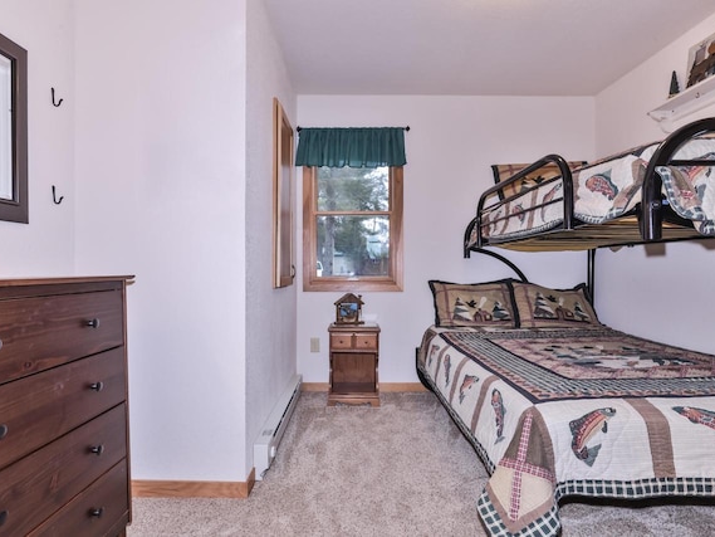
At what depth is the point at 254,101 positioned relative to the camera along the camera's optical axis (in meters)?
2.05

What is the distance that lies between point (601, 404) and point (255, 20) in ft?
7.09

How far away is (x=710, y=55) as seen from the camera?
2446 mm

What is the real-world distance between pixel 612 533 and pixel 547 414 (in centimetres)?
66

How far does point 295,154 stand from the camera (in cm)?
349

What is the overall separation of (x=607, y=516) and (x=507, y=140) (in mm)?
2793

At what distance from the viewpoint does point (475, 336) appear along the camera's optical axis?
289 cm

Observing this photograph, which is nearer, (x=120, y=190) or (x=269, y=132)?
(x=120, y=190)

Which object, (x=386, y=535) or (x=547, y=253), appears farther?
(x=547, y=253)

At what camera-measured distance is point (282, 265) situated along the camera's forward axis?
2.70 meters

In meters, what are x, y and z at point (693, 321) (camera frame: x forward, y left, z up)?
(2.66, -2.01, -0.32)

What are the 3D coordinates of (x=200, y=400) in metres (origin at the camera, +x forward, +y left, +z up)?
(1.88, 0.68, -0.57)

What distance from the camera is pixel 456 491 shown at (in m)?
1.98

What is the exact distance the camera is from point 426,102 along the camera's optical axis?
3.61m

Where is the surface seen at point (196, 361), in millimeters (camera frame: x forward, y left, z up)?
(1877, 694, -401)

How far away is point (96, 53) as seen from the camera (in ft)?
6.14

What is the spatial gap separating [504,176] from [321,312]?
1845 mm

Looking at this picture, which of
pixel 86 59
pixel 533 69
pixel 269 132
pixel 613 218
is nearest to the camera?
pixel 613 218

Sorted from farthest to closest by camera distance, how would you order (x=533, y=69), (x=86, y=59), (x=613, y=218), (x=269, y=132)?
(x=533, y=69), (x=269, y=132), (x=86, y=59), (x=613, y=218)

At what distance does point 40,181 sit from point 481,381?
1.96 m

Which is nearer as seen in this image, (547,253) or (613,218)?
(613,218)

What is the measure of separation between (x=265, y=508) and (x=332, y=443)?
728 mm

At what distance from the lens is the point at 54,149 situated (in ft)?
5.69
